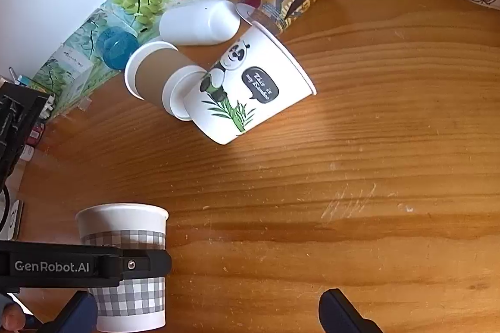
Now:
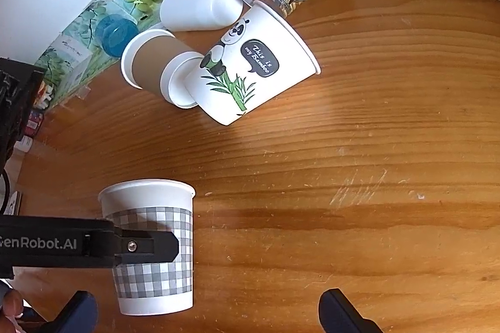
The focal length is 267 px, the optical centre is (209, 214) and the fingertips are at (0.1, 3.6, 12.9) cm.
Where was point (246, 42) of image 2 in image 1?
[247, 69]
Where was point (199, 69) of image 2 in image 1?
[199, 92]
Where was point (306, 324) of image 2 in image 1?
[299, 332]
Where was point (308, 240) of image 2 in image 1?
[300, 252]
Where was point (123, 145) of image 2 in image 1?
[123, 158]
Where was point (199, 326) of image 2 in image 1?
out of view
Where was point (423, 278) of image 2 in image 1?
[412, 287]
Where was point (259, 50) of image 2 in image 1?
[260, 77]
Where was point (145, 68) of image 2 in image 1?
[146, 81]
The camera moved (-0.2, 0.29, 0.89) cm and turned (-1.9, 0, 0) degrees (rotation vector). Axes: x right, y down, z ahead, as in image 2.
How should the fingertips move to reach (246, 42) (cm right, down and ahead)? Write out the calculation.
In image 1: (247, 69)
Lens distortion: significant, but it mostly cancels in the depth
With the camera's turn undone = (247, 69) rotated by (1.9, 0, 0) degrees = (248, 57)
Shift in y = 57 - 42 = 15 px
Pixels from centre = 57 - 214 = -157 px
Depth = (focal length * move down - pixels from centre * move ahead) / shift = (267 * 0.29 - (-157) * 0.89) / 15 = (77.43 - (-139.73)) / 15 = 217.16 / 15 = 14.5 cm
Right of the camera ~ 2.4 cm
Down from the camera ~ -11.1 cm
Offset = (right, down, depth) - fingertips = (2.4, -11.1, 14.5) - (0.1, 3.6, 12.9) = (2.3, -14.7, 1.6) cm
Between the fingers? no
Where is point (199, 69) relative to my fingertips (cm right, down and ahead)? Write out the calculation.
In image 1: (199, 92)
Lens distortion: significant, but it mostly cancels in the depth
With the camera's turn undone = (199, 92) rotated by (1.9, 0, 0) degrees = (199, 81)
Shift in y = 81 - 69 = 12 px
Pixels from centre = 81 - 214 = -133 px
Depth = (focal length * move down - pixels from centre * move ahead) / shift = (267 * 0.29 - (-133) * 0.89) / 12 = (77.43 - (-118.37)) / 12 = 195.8 / 12 = 16.3 cm
Right of the camera ~ -0.7 cm
Down from the camera ~ -10.0 cm
Offset = (right, down, depth) - fingertips = (-0.7, -10.0, 16.3) - (0.1, 3.6, 12.9) = (-0.8, -13.6, 3.4) cm
Between the fingers? no
